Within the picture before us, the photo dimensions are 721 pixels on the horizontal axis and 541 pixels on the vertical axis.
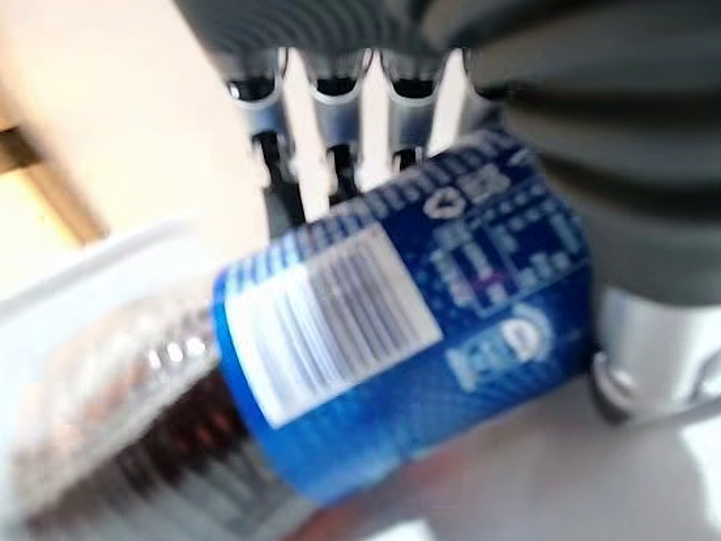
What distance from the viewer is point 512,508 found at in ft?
0.30

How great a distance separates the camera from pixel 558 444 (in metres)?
0.10

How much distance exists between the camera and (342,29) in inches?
2.98

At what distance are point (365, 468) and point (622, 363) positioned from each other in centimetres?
5.9

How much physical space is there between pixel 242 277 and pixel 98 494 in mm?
54

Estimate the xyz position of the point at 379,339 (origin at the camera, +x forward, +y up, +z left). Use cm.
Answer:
(8.6, -1.5, -0.4)

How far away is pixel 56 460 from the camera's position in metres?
0.09

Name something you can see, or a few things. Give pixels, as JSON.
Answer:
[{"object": "drink bottle", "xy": [352, 384]}]

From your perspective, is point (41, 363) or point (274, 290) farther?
point (41, 363)

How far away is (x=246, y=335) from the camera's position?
0.09 meters

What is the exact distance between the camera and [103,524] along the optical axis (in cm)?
8.7

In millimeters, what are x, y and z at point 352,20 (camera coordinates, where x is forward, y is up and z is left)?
(73, 42, 1)

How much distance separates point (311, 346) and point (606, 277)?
0.06m

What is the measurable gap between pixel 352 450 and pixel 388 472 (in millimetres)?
17

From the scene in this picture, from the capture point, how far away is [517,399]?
90 millimetres

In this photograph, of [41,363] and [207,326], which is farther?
[41,363]

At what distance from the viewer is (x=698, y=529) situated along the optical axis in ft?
0.26
